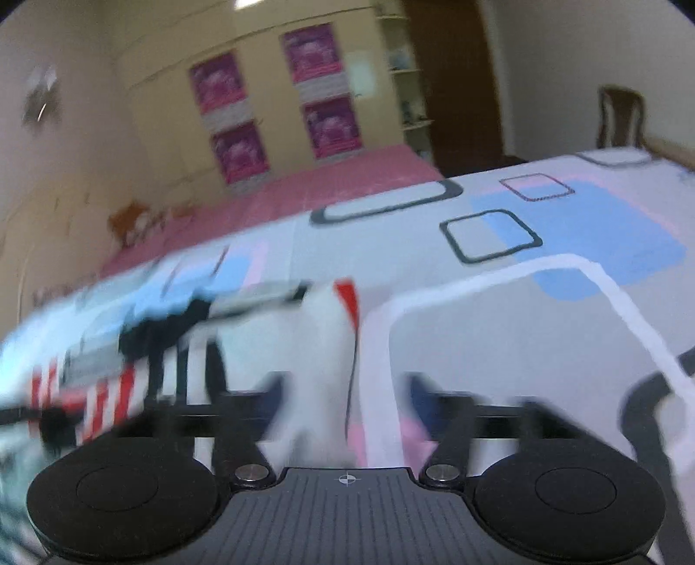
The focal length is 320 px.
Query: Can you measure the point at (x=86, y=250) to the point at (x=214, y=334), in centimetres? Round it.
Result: 171 centimetres
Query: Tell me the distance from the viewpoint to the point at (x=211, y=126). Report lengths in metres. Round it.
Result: 2.18 metres
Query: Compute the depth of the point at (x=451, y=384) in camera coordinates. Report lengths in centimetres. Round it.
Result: 21 centimetres
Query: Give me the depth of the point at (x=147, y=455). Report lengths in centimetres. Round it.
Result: 5 centimetres
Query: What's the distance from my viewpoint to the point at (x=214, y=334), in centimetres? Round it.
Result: 31 centimetres
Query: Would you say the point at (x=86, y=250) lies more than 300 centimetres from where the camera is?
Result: no
